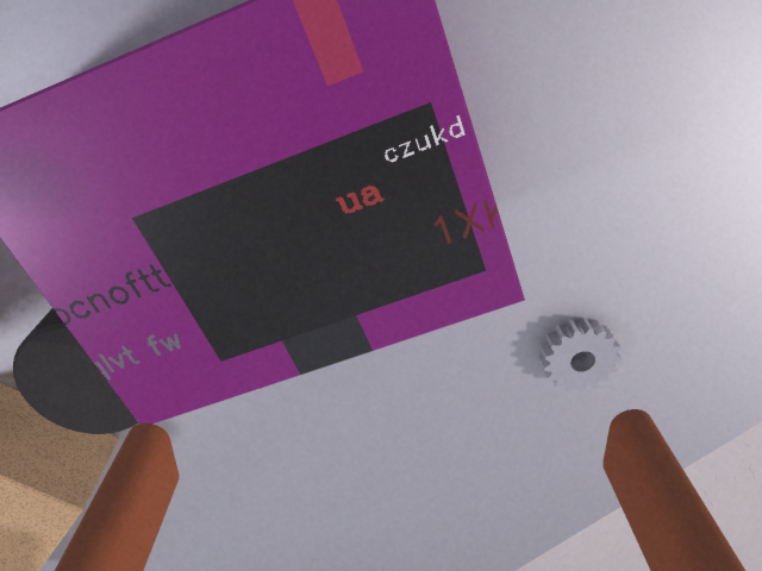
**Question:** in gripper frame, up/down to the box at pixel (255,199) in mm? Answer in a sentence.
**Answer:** Go 21 millimetres up.

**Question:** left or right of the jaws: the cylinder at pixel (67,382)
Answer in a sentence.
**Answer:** The answer is left.

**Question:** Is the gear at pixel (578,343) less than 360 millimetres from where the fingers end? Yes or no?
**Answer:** Yes

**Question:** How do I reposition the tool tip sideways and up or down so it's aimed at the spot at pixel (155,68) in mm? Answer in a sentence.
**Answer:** Go 56 millimetres left and 55 millimetres up.

